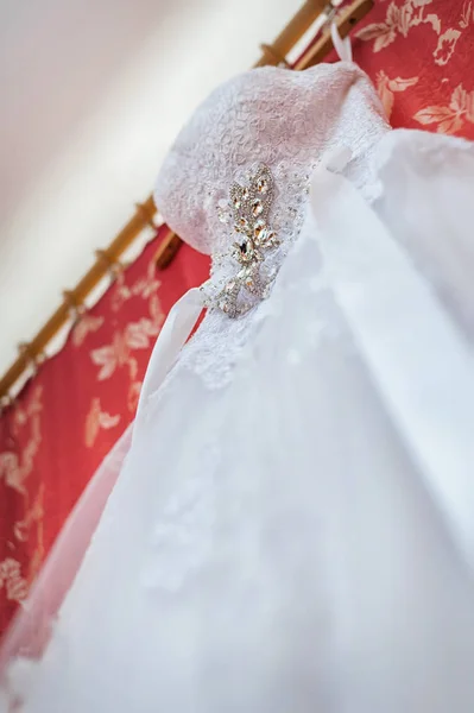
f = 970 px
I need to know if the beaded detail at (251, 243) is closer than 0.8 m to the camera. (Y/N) N
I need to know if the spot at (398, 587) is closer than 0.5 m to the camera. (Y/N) N
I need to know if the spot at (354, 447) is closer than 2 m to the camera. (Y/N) Y
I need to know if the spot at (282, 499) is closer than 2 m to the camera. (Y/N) Y
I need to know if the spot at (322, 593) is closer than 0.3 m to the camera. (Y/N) N
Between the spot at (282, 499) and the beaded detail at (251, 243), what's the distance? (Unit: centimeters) 38.7 cm
